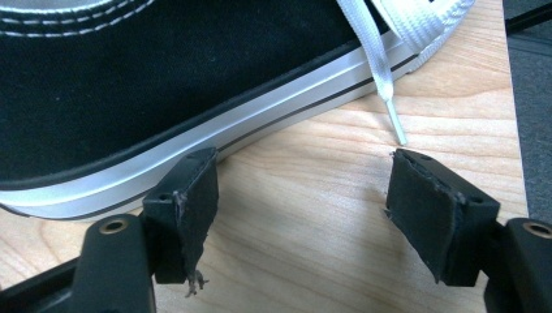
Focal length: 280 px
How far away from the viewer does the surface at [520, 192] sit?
10.9 cm.

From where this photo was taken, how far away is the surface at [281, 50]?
9.4 cm.

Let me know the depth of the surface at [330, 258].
9.7 cm.

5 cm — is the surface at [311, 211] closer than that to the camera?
No.

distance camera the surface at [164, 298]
8.8 cm.

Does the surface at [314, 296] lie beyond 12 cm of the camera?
No.

